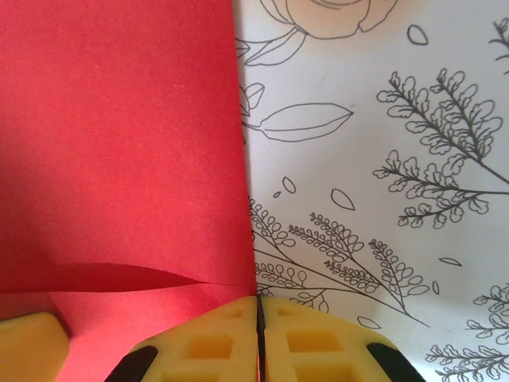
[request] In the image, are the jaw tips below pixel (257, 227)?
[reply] yes
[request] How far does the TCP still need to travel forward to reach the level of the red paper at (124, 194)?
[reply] 0.009 meters
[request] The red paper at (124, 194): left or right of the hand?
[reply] left
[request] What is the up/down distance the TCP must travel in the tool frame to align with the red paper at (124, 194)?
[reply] up 0.034 meters
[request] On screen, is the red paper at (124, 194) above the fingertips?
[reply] yes
